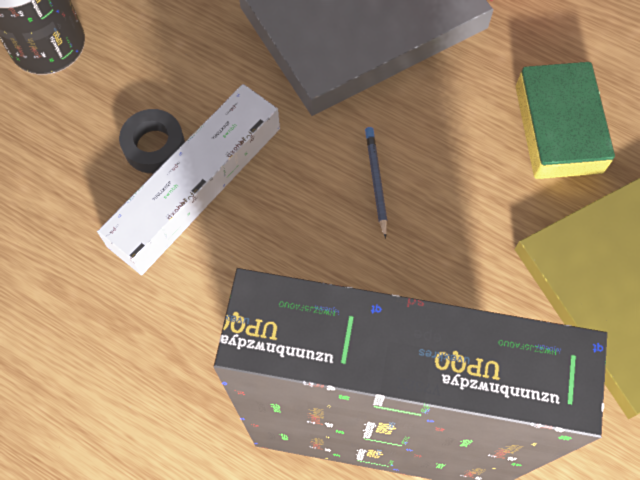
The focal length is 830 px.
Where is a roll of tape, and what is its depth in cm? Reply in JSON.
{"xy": [144, 126], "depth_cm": 76.3}
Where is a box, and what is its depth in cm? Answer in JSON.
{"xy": [406, 380], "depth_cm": 40.5}
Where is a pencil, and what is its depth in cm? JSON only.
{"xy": [376, 179], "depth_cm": 74.8}
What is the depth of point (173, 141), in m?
0.75
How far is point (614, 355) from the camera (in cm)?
67.3
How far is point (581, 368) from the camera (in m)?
0.41
